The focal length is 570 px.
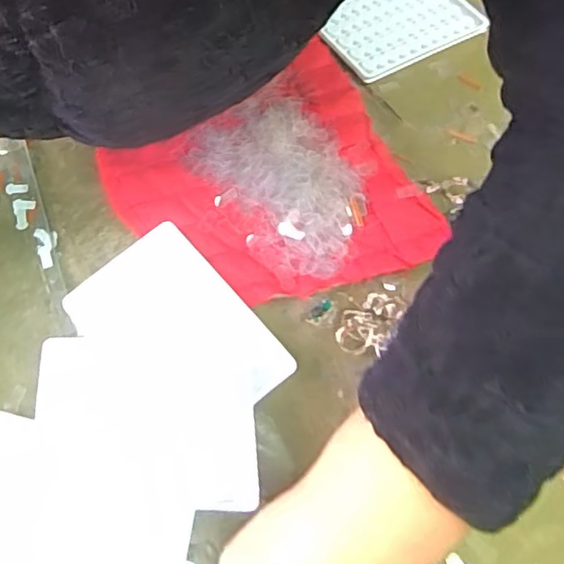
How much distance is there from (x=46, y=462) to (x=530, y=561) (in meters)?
0.267

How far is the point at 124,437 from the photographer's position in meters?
0.341

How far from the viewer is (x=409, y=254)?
418 millimetres

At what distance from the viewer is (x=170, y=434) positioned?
34.3 centimetres

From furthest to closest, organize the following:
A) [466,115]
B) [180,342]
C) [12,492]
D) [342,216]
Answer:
[466,115] → [342,216] → [180,342] → [12,492]

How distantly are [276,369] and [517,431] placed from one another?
0.510 ft

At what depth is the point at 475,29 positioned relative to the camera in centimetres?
51.1

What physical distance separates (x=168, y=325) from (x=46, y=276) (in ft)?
0.310

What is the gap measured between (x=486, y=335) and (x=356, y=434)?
6.7 centimetres

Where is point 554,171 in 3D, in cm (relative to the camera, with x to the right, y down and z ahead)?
(9.4, -4.3, 23.5)

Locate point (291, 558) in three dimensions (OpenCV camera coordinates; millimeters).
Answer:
(-2, 110, 264)

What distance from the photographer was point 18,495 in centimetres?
31.8

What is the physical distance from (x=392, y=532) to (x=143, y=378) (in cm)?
16.6

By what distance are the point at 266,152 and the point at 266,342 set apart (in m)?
0.144

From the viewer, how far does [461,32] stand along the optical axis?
511mm

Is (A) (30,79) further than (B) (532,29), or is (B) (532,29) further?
(B) (532,29)

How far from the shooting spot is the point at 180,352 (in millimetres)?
370

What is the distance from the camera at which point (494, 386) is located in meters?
0.244

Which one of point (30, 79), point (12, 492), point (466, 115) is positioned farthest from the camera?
point (466, 115)

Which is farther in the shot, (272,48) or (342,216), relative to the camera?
(342,216)

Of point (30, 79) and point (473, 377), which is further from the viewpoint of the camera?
point (473, 377)

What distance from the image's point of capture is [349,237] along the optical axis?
0.421 meters

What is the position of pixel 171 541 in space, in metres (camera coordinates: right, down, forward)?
(-0.063, 0.131, 0.316)
